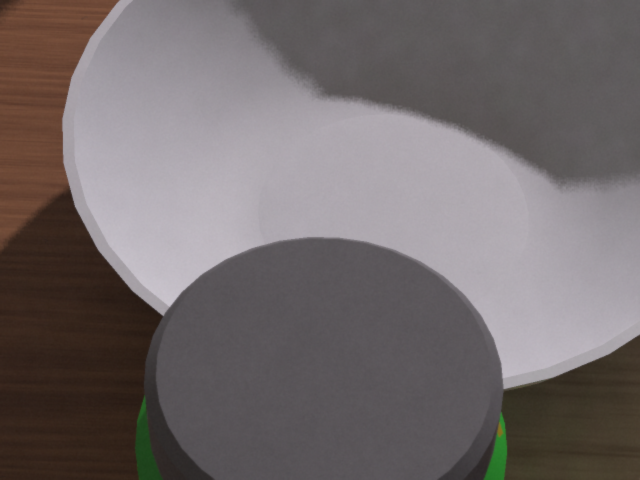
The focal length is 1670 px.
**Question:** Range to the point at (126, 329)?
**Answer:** 46 cm

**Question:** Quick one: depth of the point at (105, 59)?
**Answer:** 47 cm

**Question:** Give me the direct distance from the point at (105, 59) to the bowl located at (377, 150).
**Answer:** 9 cm

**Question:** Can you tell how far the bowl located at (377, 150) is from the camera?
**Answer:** 50 cm

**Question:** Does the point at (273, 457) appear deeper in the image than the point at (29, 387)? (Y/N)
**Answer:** N

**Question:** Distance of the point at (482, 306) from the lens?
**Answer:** 46 cm

